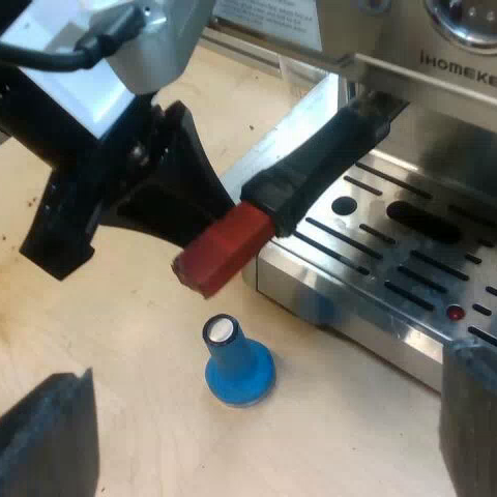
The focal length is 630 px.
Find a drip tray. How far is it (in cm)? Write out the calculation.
Location: (400, 261)
Opposite edges: (397, 365), (474, 199)
Size in pixels = sqrt((474 - 397)^2 + (365 - 199)^2) = 183 px
Physical size ≈ 12.9 cm
Depth = focal length * physical size / size in pixels = 630 * 12.9 / 183 = 44.4 cm
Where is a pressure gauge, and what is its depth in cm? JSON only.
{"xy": [485, 26], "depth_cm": 22.3}
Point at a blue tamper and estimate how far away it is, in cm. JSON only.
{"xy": [240, 364], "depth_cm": 42.9}
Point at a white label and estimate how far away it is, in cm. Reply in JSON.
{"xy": [287, 20], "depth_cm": 28.8}
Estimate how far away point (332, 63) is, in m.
0.289
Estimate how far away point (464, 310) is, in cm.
39.9
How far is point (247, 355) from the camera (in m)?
0.431
